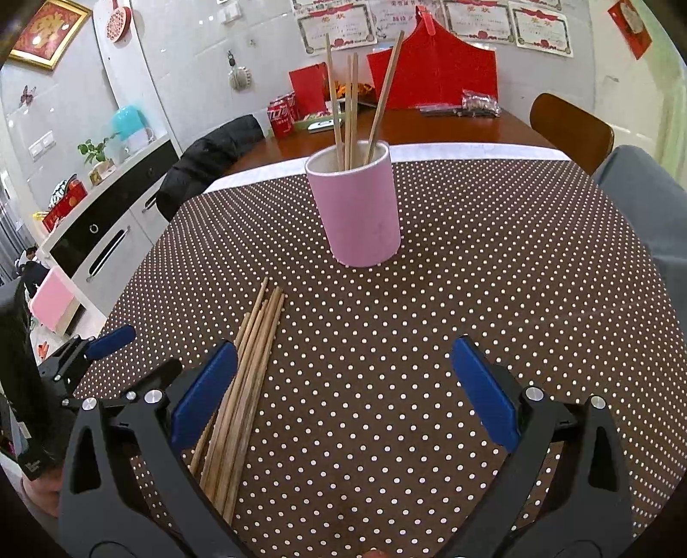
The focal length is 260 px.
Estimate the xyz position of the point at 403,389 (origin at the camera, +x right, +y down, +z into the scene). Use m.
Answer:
(0.044, 0.094, 0.182)

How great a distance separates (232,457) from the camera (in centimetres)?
15.7

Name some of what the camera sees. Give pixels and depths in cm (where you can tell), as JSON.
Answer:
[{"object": "brown polka-dot tablecloth", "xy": [493, 279], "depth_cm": 22.8}, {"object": "wooden chair", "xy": [571, 128]}, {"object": "pink cylindrical holder", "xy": [356, 206], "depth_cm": 23.0}]

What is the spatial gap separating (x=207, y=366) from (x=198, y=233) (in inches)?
16.10

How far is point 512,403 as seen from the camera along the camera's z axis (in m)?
0.06

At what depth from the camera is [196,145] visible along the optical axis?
25.98 inches

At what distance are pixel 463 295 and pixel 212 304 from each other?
277mm

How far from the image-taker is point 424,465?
13.6 cm

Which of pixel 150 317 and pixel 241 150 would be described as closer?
pixel 150 317

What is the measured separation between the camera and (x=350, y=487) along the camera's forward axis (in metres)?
0.14

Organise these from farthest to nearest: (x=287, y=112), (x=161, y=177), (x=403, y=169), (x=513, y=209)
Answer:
1. (x=161, y=177)
2. (x=287, y=112)
3. (x=403, y=169)
4. (x=513, y=209)

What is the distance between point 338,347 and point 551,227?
287 millimetres

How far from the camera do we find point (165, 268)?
364 millimetres

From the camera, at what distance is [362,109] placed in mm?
804

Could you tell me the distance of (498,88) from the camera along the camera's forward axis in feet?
2.40

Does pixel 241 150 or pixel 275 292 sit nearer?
pixel 275 292

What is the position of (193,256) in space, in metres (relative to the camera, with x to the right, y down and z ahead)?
(-0.240, -0.014, 0.371)

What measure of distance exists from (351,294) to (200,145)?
717 millimetres
